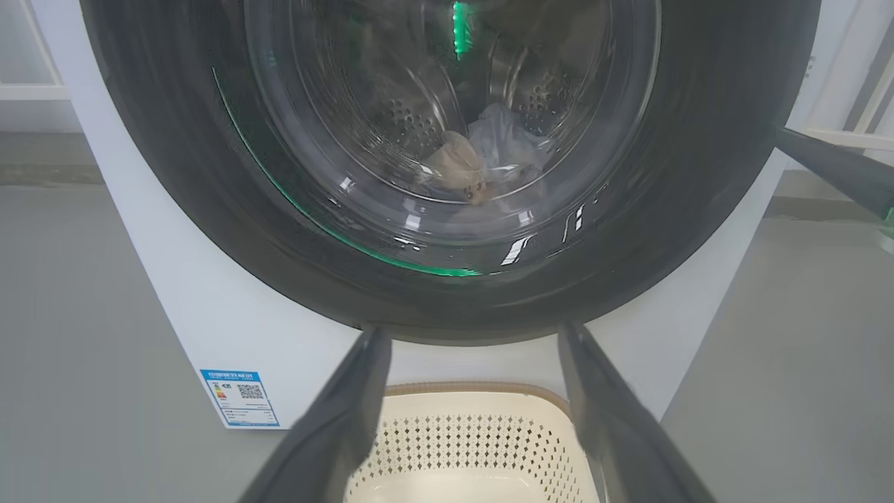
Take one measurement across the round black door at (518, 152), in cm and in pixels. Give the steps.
Actual size: about 44.9 cm
Opposite edges: (141, 152), (771, 152)
Apparent size = 771 - 141 = 630 px
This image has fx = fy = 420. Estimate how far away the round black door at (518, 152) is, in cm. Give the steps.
Depth = focal length * actual size / apparent size = 420 * 44.9 / 630 = 29.9 cm
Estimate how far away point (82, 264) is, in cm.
78.4
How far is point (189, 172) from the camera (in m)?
0.302
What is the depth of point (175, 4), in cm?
25.8
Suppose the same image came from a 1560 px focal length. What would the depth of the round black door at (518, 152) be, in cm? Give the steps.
Depth = focal length * actual size / apparent size = 1560 * 44.9 / 630 = 111.2 cm
